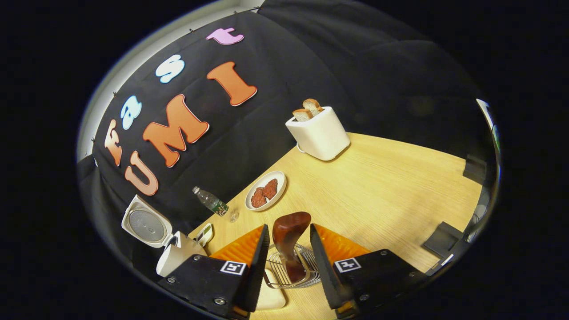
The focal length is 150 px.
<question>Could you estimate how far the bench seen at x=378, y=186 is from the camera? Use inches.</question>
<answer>About 9.2 in.</answer>
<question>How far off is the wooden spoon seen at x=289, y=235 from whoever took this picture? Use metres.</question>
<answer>About 0.108 m.</answer>
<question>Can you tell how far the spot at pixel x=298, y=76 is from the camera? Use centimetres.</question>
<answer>About 60.9 cm.</answer>
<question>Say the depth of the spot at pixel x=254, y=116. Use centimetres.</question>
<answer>About 63.0 cm.</answer>
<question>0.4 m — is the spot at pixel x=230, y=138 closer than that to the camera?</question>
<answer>No.</answer>
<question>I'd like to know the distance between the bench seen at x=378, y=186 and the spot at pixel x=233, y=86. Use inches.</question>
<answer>About 28.1 in.</answer>
